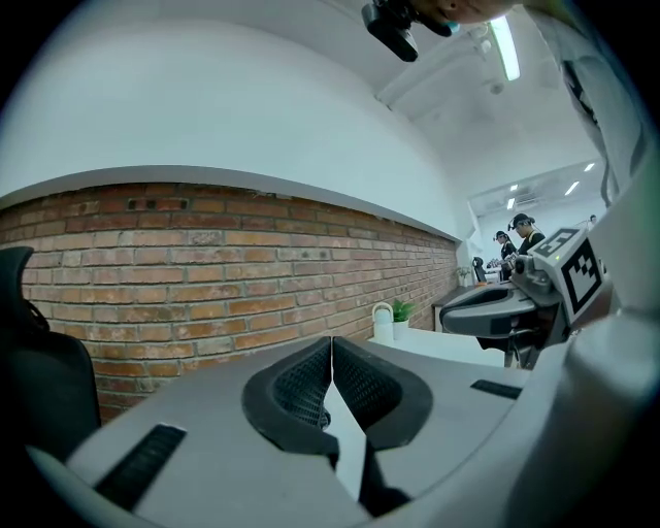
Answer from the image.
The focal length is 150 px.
Which is nearer to the camera, would you say: the surface at column 250, row 213 or the surface at column 319, row 210? Answer: the surface at column 250, row 213
Which is nearer to the camera, would you say: the surface at column 442, row 277 or the surface at column 405, row 242? Answer: the surface at column 405, row 242
Which is nearer to the camera, would you say: the surface at column 380, row 248 or the surface at column 454, row 202? Answer: the surface at column 380, row 248
